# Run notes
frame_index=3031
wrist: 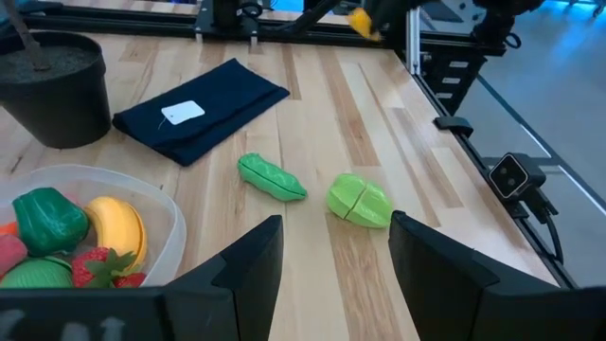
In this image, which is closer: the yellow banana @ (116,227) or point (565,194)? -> The yellow banana @ (116,227)
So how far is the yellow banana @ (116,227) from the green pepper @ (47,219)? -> About 4.9 cm
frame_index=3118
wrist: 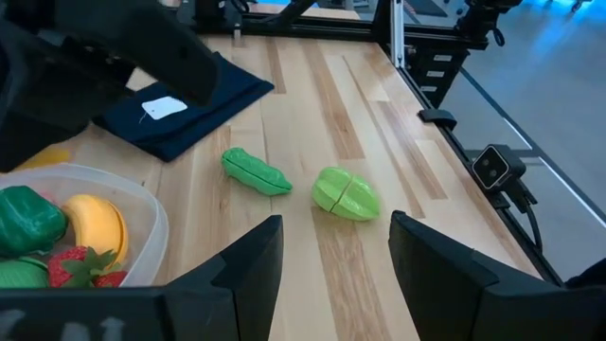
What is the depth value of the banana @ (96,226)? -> About 25.5 cm
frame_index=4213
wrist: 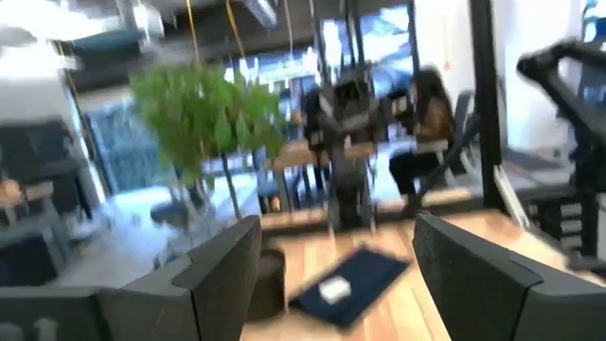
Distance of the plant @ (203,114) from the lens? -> About 40.7 cm
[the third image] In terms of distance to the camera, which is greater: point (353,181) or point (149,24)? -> Point (149,24)
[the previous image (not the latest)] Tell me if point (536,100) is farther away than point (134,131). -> Yep
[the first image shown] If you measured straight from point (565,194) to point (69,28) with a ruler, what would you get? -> About 229.2 cm
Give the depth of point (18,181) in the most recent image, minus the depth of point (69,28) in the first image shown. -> 263.3 cm
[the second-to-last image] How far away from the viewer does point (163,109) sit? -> About 41.5 cm
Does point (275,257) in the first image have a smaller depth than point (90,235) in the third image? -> Yep
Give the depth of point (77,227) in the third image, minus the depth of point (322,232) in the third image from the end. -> 341.8 cm
